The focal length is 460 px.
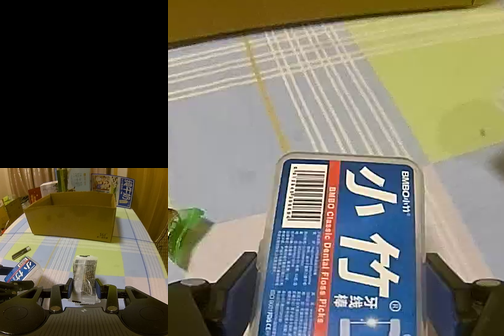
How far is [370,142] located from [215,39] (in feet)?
0.462

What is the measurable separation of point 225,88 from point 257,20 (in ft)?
0.197

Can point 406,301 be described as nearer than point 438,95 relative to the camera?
Yes

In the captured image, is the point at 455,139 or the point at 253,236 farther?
the point at 455,139

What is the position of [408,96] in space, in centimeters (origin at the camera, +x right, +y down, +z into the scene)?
(4.6, -4.6, 28.8)

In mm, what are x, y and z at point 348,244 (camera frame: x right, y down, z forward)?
(4, 23, 137)

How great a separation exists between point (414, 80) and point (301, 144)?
0.303 feet

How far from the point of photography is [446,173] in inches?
9.95

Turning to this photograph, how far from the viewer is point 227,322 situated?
104mm

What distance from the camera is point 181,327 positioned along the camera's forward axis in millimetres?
81

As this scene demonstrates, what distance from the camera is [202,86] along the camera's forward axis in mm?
285

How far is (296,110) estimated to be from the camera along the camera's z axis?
0.276 m

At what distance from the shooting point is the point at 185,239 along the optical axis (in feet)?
0.723

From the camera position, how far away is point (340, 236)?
139mm

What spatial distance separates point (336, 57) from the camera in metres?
0.307

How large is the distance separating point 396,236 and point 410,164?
0.029 metres

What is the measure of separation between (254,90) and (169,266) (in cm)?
12.6

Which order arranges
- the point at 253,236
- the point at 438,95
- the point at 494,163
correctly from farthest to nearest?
the point at 438,95 > the point at 494,163 > the point at 253,236

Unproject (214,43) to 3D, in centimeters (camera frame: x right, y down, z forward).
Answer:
(-8.6, -8.8, 30.9)

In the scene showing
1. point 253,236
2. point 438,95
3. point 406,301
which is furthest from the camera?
point 438,95

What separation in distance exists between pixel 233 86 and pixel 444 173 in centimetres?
14.2

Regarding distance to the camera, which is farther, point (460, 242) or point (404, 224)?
point (460, 242)

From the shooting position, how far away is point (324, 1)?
31.1 cm
